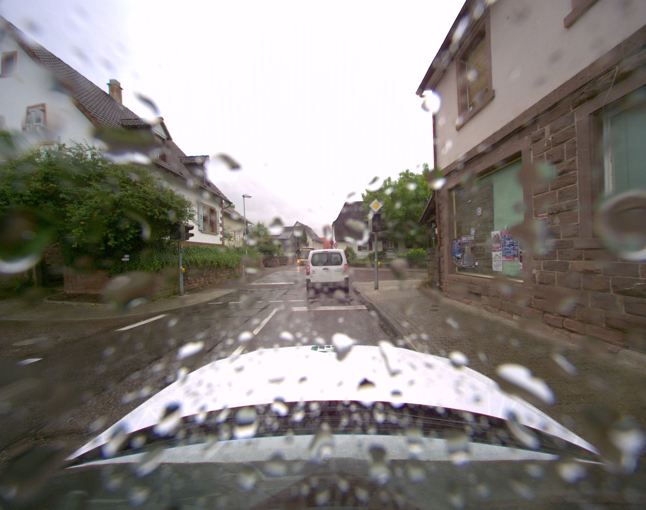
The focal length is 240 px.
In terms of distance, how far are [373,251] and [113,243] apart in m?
29.4

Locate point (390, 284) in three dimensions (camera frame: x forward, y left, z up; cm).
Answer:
(1142, -299, -144)

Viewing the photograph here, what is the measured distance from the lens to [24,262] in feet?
28.6

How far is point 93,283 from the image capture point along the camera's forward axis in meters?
8.88

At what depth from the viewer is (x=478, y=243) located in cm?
592

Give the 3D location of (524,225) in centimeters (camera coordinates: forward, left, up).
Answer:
(431, -351, 50)

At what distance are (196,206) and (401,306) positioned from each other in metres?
8.81

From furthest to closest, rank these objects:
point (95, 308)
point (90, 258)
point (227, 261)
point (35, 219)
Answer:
1. point (227, 261)
2. point (90, 258)
3. point (95, 308)
4. point (35, 219)

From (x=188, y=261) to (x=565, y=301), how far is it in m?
12.8

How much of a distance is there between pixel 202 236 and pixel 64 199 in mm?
9609

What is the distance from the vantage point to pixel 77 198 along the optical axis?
770cm

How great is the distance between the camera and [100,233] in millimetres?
7295

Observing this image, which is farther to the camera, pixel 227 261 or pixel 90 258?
pixel 227 261

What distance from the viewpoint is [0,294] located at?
8.03 m

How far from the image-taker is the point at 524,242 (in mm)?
4266

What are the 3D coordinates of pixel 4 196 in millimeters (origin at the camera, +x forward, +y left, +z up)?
(6749, 9021, 1575)

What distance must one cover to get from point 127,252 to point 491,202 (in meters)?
11.6

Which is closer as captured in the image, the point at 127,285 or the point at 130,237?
the point at 130,237

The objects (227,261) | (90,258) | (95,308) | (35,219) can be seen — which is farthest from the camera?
(227,261)

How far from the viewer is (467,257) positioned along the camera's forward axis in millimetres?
6433

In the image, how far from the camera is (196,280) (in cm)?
1196

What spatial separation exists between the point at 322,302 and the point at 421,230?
2334 centimetres

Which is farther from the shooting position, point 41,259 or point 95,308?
point 41,259
